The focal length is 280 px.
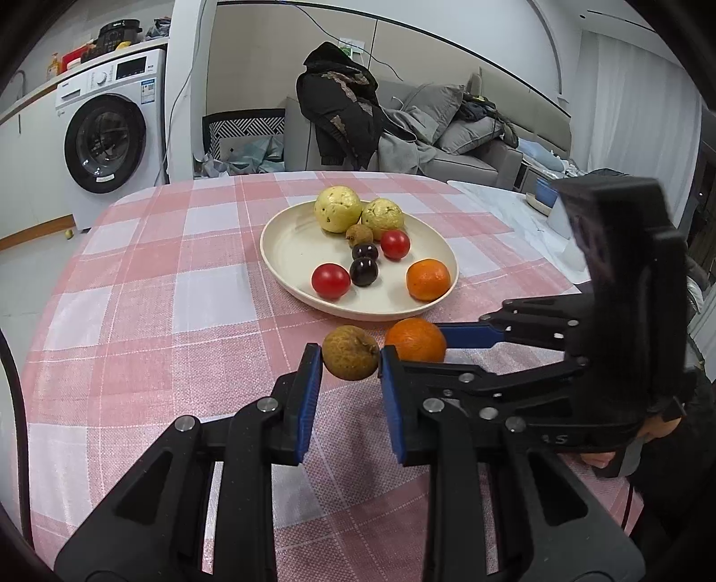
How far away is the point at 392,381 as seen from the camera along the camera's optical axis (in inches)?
3.75

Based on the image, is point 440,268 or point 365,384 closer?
point 365,384

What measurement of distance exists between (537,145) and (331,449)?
8.696 ft

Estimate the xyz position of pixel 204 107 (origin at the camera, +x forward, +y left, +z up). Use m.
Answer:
(1.253, 0.893, 1.051)

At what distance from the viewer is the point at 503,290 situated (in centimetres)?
29.0

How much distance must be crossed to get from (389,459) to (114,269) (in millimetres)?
312

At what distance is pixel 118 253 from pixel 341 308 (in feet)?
0.900

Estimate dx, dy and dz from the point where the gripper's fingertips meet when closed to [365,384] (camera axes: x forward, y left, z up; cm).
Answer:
(4.8, -1.0, -3.6)

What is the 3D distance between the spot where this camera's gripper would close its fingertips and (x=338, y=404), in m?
0.057

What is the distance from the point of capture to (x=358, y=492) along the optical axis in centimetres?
12.1

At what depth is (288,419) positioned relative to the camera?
0.075 m

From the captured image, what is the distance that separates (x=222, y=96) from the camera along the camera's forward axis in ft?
4.343

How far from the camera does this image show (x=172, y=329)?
182mm

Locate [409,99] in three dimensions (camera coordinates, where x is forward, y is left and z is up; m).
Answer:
(1.583, -0.403, 1.256)

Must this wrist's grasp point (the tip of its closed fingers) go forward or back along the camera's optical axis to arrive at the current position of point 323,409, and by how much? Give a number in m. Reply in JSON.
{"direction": "forward", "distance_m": 0.029}

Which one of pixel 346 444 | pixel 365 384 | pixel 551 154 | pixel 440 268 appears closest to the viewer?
pixel 346 444

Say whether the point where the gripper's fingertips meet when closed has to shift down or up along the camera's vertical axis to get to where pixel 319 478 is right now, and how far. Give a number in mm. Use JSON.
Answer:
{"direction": "down", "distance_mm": 76}

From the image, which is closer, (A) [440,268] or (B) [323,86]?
(A) [440,268]

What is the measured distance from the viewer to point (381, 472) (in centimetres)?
13.1

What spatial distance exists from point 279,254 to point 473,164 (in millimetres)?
1554

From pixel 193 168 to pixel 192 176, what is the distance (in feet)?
0.142

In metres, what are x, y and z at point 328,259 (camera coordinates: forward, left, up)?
(0.276, 0.023, 0.021)

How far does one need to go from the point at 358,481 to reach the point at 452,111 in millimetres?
1797

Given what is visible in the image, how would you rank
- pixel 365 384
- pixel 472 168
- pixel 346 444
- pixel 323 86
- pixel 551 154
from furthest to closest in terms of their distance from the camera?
pixel 551 154, pixel 472 168, pixel 323 86, pixel 365 384, pixel 346 444

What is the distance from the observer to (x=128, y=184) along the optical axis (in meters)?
0.923

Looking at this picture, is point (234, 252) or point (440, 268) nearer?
point (440, 268)

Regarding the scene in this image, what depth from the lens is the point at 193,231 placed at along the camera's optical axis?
0.948 feet
